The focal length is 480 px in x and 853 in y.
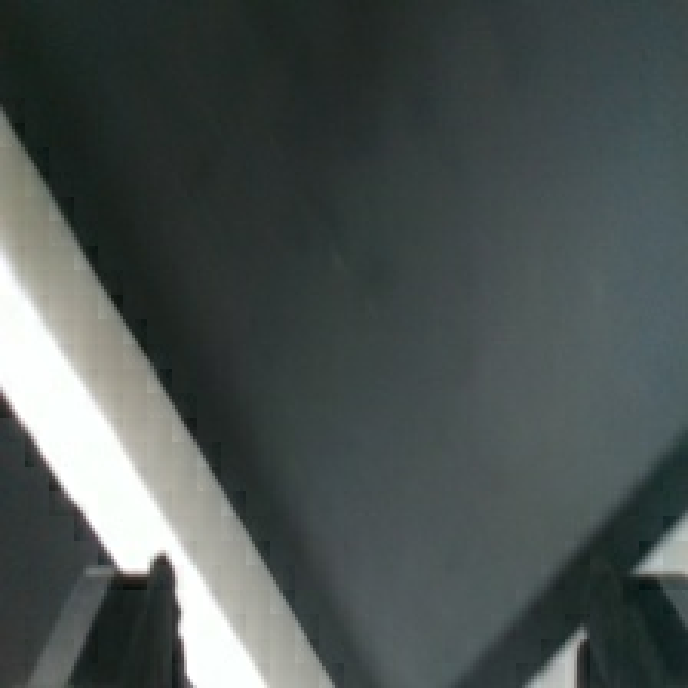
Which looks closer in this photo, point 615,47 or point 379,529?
point 615,47

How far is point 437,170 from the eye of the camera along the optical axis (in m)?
0.164

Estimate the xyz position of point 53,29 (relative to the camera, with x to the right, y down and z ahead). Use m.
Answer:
(-0.095, -0.056, 0.157)

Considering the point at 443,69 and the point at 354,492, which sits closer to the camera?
the point at 443,69

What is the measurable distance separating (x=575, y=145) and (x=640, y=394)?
0.060 m

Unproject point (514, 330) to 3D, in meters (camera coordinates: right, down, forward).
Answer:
(0.060, -0.002, 0.175)

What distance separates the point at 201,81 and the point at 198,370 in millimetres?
58

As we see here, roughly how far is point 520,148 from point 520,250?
0.020 metres

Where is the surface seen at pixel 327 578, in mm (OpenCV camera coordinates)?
(-9, 55, 196)

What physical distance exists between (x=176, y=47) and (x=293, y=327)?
0.212ft

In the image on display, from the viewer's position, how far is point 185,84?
160 millimetres

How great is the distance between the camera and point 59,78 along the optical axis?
160 mm

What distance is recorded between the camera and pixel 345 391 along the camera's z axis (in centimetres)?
18.1

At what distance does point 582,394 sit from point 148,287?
159 mm

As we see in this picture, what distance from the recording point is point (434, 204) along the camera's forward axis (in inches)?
6.56

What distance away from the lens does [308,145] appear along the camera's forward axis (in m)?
0.163

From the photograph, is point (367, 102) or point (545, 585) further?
point (545, 585)

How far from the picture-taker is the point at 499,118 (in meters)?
0.161

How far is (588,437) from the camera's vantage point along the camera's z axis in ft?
0.602

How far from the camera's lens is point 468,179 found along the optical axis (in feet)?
0.541

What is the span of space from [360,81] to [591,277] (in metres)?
0.089
